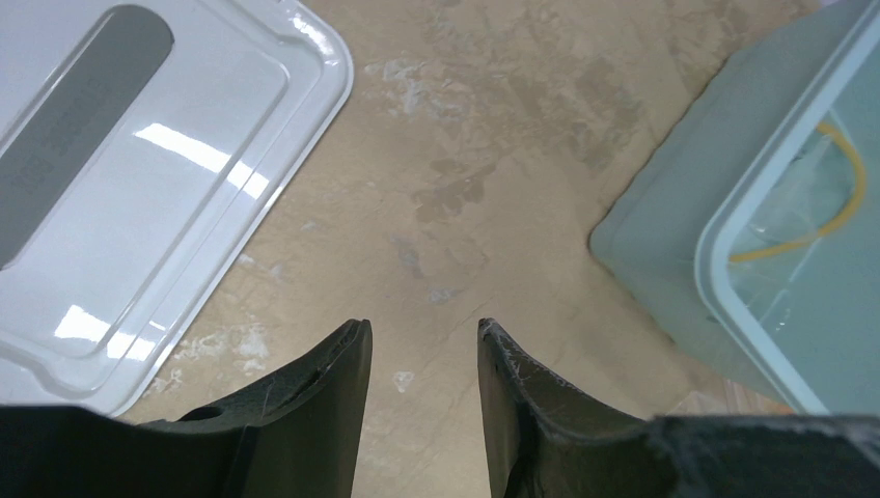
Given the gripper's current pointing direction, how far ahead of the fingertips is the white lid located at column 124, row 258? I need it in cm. Estimated 9.1 cm.
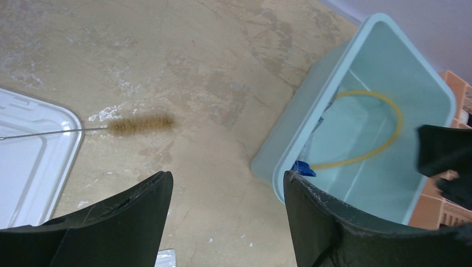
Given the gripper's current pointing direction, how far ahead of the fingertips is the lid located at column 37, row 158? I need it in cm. Estimated 9.5 cm.
